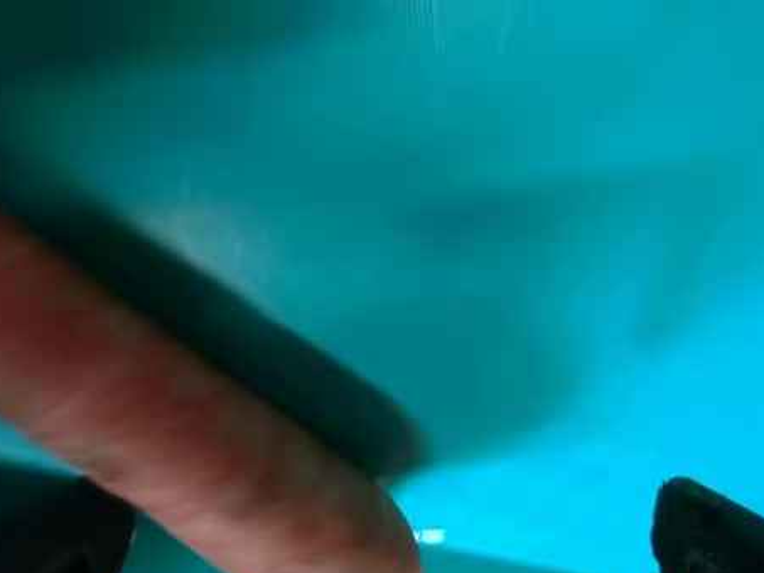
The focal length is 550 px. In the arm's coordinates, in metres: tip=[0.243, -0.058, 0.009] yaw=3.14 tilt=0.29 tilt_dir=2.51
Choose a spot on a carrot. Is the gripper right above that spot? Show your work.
Carrot: pixel (46, 351)
Where the gripper would land: (369, 424)
Error right in the image ≈ -0.043 m
Error up in the image ≈ 0.037 m
Image right, in the arm's axes = (cos(yaw), sin(yaw)) = (cos(3.14), sin(3.14)) = (-1.000, 0.002)
Image up, in the arm's axes = (-sin(yaw), cos(yaw)) = (-0.002, -1.000)
Move = error right × image right + error up × image up = -0.043 × (-1.000, 0.002) + 0.037 × (-0.002, -1.000) = (0.043, -0.037) m
Target = tip + move = (0.243, -0.058) + (0.043, -0.037) = (0.286, -0.095) m
Length of the move = √(0.043² + (-0.037)²) = 0.057 m
Lined up (within 0.02 m)? 0.057 ≥ 0.02, so no
